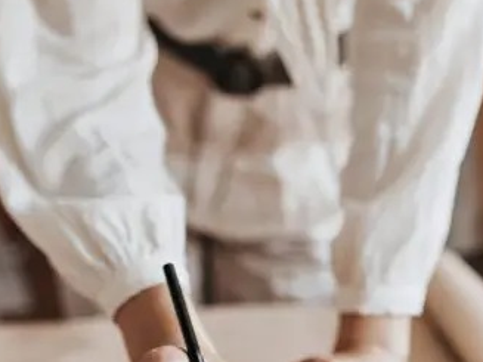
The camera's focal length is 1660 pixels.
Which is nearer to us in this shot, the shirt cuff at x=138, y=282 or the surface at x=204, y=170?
shirt cuff at x=138, y=282
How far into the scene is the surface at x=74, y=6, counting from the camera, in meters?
1.27
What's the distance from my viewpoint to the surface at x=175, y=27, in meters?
1.56
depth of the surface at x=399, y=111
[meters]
1.32
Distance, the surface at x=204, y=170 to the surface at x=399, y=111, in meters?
0.35
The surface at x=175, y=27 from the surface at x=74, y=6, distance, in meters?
0.29
